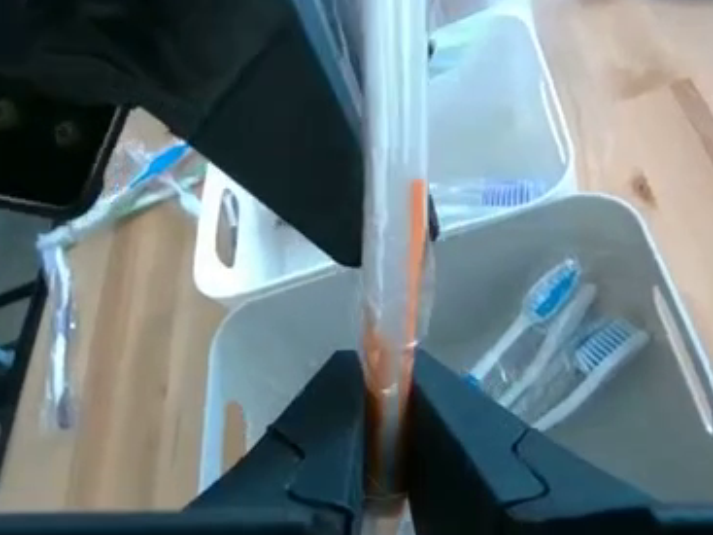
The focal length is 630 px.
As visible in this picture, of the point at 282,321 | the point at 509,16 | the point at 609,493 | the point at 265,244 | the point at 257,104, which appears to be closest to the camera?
the point at 609,493

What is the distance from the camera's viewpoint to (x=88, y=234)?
21.28 inches

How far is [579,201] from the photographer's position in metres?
0.26

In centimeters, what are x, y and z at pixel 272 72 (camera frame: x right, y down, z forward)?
(-1.3, -3.1, 10.1)

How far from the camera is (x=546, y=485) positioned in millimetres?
64

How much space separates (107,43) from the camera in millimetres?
109

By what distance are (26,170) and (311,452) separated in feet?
0.31

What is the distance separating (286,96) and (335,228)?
0.074 ft

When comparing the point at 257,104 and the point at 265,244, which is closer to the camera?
the point at 257,104

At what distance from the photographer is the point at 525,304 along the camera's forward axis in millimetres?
270

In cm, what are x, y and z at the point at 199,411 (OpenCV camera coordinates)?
(-9.6, 8.8, 38.5)

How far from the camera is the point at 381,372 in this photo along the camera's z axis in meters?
0.09

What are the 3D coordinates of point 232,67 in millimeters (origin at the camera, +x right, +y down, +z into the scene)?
(-20, -33, 104)

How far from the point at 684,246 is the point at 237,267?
0.766 ft

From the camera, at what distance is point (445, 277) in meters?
0.29

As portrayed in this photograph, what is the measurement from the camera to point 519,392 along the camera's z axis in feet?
0.90

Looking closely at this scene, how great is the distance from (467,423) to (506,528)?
0.02 metres

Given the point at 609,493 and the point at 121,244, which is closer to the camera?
the point at 609,493

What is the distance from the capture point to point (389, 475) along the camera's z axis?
9.4 centimetres

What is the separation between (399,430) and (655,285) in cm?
18.1

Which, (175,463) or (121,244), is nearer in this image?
(175,463)

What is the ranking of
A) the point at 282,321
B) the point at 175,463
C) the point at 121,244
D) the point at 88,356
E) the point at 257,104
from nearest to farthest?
the point at 257,104, the point at 282,321, the point at 175,463, the point at 88,356, the point at 121,244

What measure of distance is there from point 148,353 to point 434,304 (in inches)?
8.82
